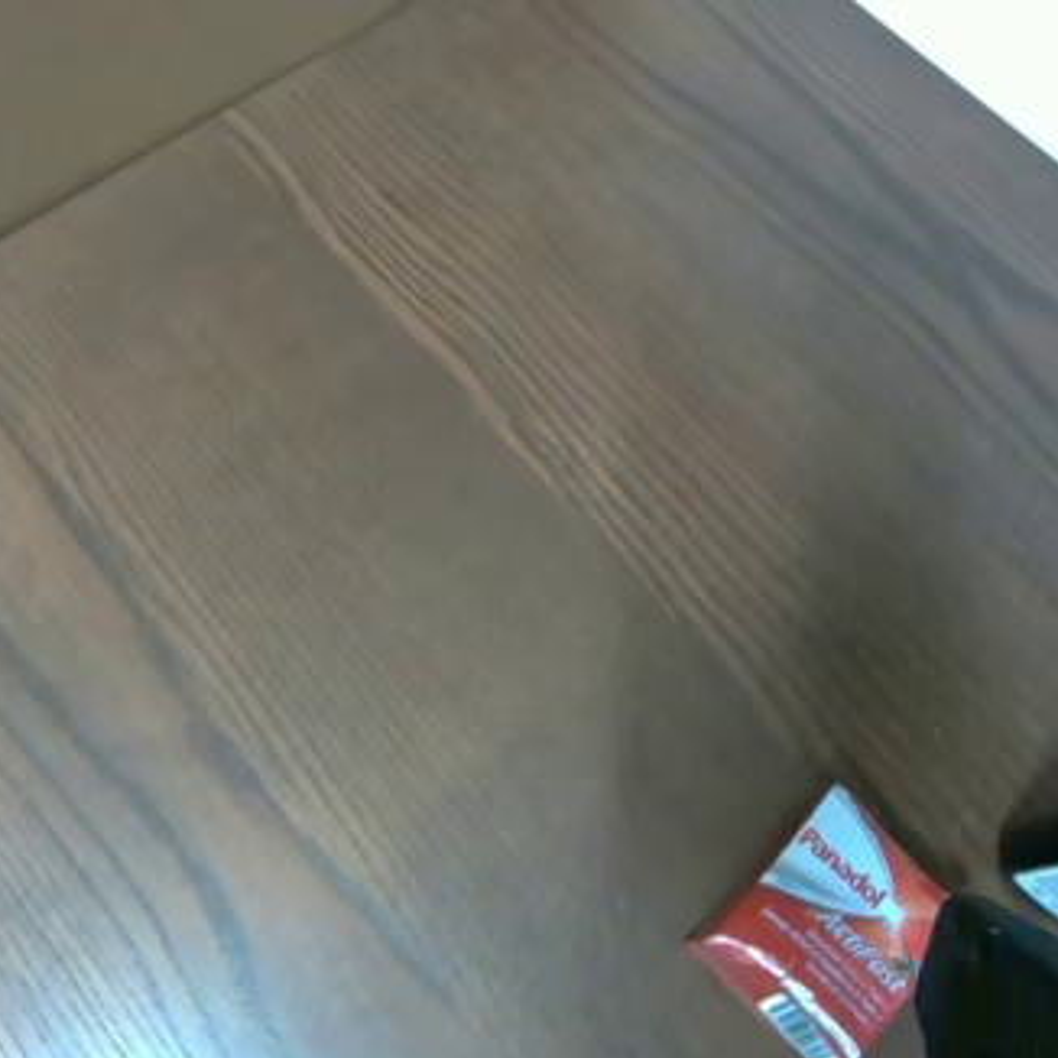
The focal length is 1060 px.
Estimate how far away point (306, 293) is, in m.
0.544
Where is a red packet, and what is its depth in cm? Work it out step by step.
Location: (819, 942)
Edges: (759, 1013), (911, 857)
Span in the image = sqrt((911 - 759)**2 + (1013 - 857)**2) = 218 px
Actual span ~ 8.5 cm
Depth = focal length * actual span / span in the image = 1060 * 8.5 / 218 = 41.3 cm
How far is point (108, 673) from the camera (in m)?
0.472
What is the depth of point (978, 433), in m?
0.516
